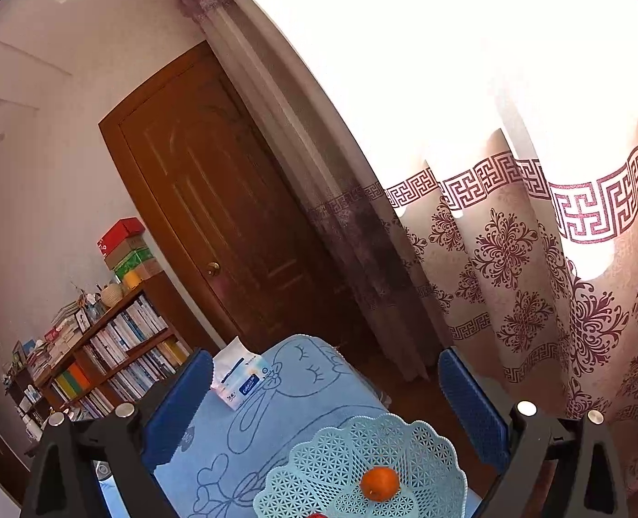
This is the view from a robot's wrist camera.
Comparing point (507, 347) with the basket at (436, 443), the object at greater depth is point (507, 347).
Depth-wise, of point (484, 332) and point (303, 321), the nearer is point (484, 332).
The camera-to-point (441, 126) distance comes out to 36.2cm.
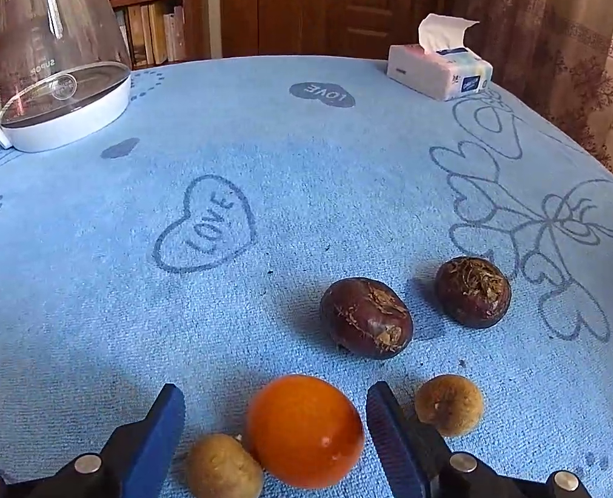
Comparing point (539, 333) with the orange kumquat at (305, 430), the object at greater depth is point (539, 333).
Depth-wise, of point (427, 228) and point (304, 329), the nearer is point (304, 329).
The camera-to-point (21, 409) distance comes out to 11.5cm.
